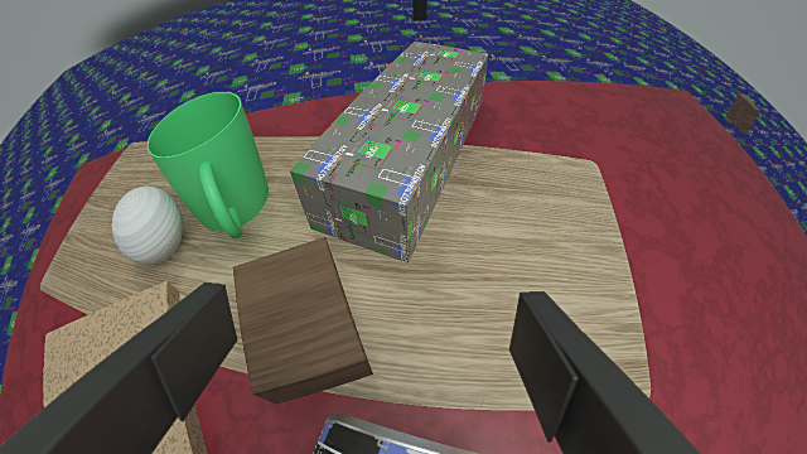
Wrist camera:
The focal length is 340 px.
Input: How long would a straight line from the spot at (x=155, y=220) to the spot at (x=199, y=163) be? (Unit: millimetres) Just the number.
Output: 63
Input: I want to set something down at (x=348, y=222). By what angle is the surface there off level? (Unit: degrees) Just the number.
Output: 90
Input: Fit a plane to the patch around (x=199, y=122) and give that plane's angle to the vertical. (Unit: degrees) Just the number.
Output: 1
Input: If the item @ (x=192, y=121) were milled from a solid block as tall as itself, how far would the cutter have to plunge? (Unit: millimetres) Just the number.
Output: 88
